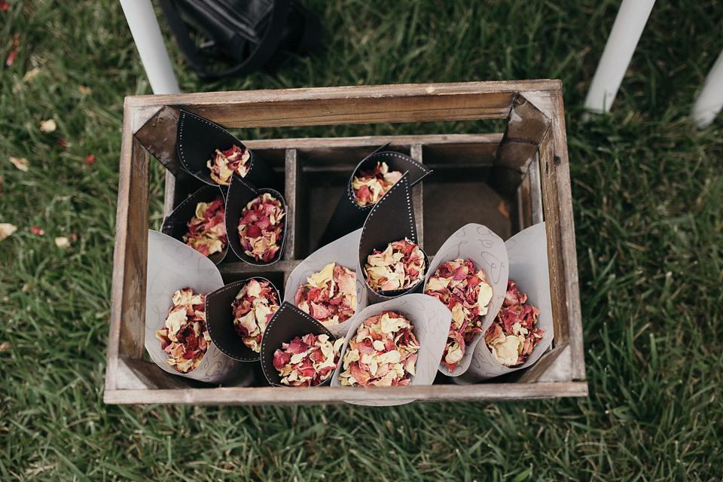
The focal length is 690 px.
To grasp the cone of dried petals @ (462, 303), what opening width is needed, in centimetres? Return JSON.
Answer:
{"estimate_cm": 6.5}
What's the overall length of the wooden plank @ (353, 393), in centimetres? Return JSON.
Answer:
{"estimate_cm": 42.3}
